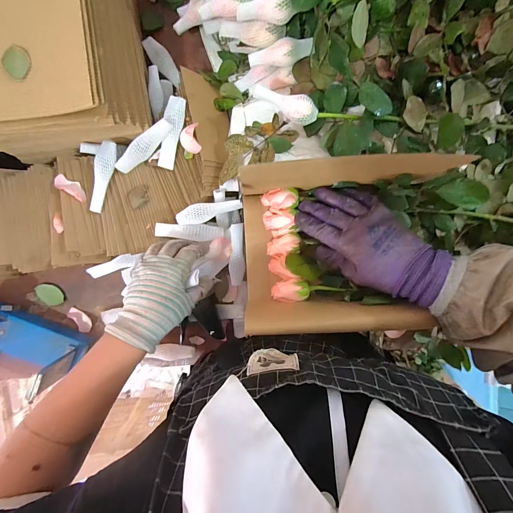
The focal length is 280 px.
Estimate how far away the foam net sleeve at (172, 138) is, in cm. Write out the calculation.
Opposite edges: (179, 96), (164, 168)
Physical span: about 10.3 cm
Apparent span = sqrt((179 - 164)^2 + (168 - 96)^2) = 74 px
Depth = focal length * physical span / apparent span = 280 * 10.3 / 74 = 39.0 cm
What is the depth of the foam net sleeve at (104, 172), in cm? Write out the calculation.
Opposite edges: (110, 141), (92, 212)
Physical span: about 10.4 cm
Apparent span = sqrt((110 - 92)^2 + (212 - 141)^2) = 73 px
Depth = focal length * physical span / apparent span = 280 * 10.4 / 73 = 39.9 cm
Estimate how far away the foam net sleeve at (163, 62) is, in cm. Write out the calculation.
Opposite edges: (142, 40), (179, 86)
Physical span: about 9.1 cm
Apparent span = sqrt((179 - 142)^2 + (86 - 40)^2) = 59 px
Depth = focal length * physical span / apparent span = 280 * 9.1 / 59 = 43.2 cm
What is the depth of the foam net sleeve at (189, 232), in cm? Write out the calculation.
Opposite edges: (154, 232), (224, 233)
Physical span: about 10.3 cm
Apparent span = sqrt((224 - 154)^2 + (233 - 232)^2) = 70 px
Depth = focal length * physical span / apparent span = 280 * 10.3 / 70 = 41.2 cm
